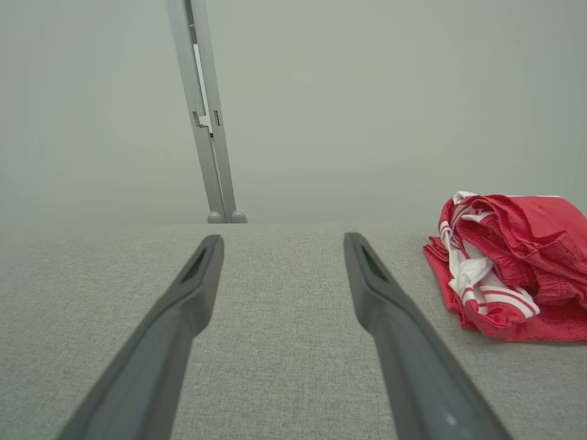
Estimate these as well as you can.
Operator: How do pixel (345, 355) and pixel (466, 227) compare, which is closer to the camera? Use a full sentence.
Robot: When pixel (345, 355) and pixel (466, 227) are compared by distance to the camera, the closer is pixel (345, 355).
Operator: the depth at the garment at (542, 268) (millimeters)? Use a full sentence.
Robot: The picture puts the garment at (542, 268) at a depth of 242 mm.
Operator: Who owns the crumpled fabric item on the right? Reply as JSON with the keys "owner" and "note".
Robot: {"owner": null, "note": "The photo can't show who owns it."}
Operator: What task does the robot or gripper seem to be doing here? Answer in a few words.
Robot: Probably handling or folding fabric
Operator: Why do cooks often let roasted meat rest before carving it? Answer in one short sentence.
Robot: Resting helps the meat keep more of its juices when it is cut.
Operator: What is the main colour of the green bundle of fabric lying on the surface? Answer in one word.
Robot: Red
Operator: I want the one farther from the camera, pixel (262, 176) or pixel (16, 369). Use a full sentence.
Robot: Seen from the camera, of pixel (262, 176) and pixel (16, 369) the further one is pixel (262, 176).
